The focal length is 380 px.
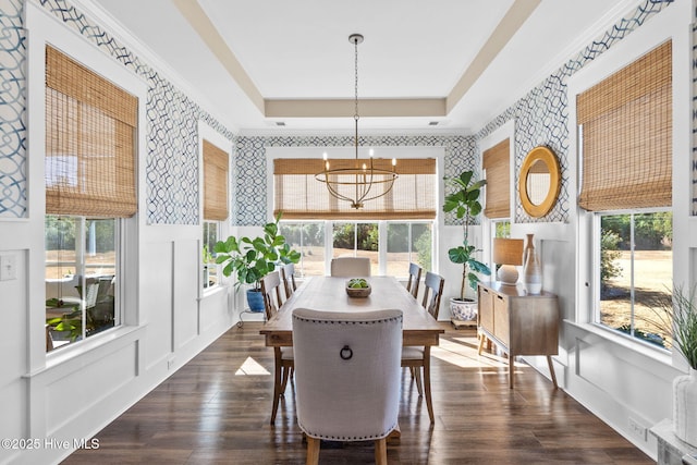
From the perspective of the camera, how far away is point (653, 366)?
2182 millimetres

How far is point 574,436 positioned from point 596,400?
0.43 meters

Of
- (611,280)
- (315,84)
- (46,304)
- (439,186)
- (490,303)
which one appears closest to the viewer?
(46,304)

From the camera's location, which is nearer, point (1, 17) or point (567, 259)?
point (1, 17)

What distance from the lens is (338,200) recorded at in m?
5.45

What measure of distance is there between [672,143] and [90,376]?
370 centimetres

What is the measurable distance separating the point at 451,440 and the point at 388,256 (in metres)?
3.27

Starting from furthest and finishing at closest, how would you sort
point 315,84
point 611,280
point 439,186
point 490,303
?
point 439,186, point 315,84, point 490,303, point 611,280

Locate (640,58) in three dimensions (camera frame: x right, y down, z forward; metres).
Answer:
(1.78, -1.06, 2.32)

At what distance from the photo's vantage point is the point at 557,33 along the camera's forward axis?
110 inches

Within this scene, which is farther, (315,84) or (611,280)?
(315,84)

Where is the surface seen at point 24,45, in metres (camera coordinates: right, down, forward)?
(-1.64, -0.95, 1.94)

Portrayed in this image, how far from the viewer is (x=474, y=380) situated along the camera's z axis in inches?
129

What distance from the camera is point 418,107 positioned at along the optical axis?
4.84 metres

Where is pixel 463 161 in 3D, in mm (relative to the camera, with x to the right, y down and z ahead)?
(1623, -1000, 5406)

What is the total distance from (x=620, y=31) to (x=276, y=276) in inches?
117

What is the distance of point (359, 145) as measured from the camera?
5457 mm

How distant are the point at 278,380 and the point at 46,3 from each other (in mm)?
2550

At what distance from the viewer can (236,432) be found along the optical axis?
2473 millimetres

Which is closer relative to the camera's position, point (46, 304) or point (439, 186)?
point (46, 304)

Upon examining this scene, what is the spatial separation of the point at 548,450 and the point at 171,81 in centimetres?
405

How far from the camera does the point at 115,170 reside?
272 cm

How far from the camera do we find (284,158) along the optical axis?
17.9 feet
